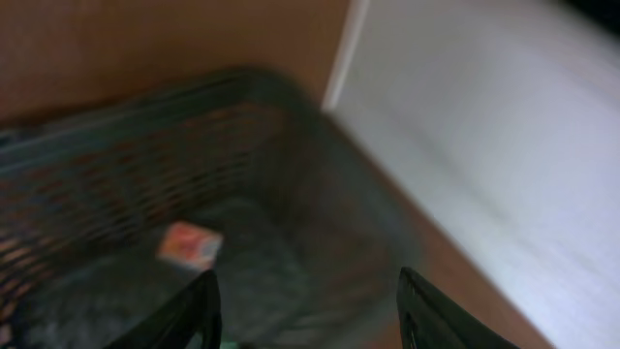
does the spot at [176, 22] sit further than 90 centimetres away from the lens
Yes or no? No
